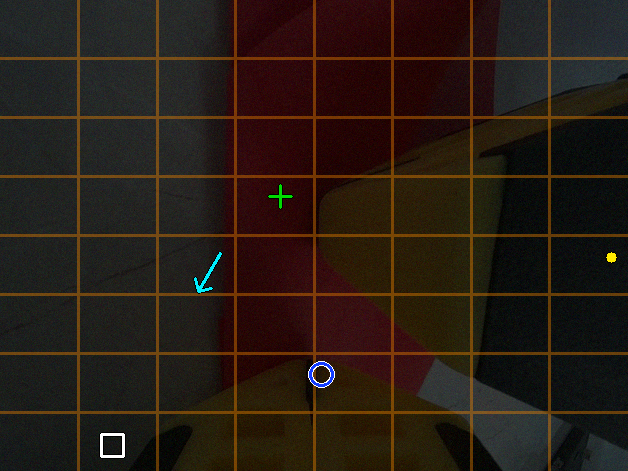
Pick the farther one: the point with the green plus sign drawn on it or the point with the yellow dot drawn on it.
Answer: point with the green plus sign drawn on it
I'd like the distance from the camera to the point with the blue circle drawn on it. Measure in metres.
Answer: 0.081
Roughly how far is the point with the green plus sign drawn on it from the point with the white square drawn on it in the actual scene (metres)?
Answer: 0.053
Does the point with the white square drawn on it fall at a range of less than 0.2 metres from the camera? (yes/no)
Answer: Yes.
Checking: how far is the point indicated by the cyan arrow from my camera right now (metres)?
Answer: 0.071
